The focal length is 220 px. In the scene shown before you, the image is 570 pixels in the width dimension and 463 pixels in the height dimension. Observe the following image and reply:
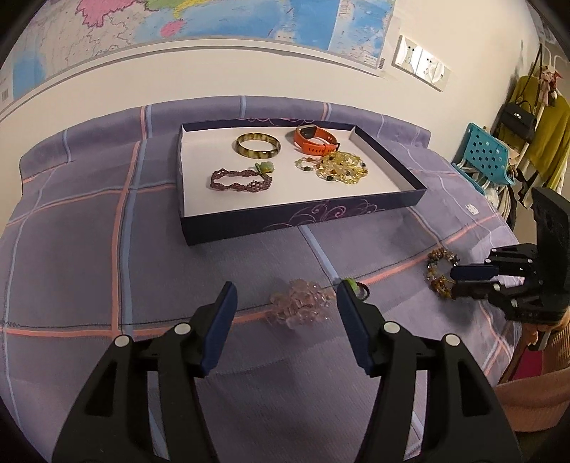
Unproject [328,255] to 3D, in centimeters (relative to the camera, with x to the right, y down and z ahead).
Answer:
(3.7, 2.2, 18.8)

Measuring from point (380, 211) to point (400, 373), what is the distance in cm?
22.0

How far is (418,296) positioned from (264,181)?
7.63 inches

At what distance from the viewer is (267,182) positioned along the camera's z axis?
0.229 meters

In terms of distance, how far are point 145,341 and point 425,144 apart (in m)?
0.777

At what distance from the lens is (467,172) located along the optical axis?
692 millimetres

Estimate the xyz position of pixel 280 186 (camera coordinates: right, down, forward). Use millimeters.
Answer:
(-6, -48, 236)

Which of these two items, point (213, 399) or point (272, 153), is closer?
point (213, 399)

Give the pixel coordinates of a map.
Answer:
(213, 21)

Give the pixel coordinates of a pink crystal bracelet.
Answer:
[299, 306]

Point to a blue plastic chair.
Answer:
(484, 156)

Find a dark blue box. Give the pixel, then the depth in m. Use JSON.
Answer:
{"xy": [285, 222], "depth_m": 0.191}

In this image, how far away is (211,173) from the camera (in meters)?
0.229

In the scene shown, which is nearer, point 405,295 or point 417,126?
point 405,295

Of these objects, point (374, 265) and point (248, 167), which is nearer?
point (374, 265)

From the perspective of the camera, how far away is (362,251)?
0.198 metres

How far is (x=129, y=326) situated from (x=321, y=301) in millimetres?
141

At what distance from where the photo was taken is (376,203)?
0.738ft

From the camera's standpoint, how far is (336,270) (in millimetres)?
178

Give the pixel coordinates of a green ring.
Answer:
[356,287]

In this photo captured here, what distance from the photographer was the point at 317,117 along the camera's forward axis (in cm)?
39.1

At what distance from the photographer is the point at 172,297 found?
134mm

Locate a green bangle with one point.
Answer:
[258, 145]
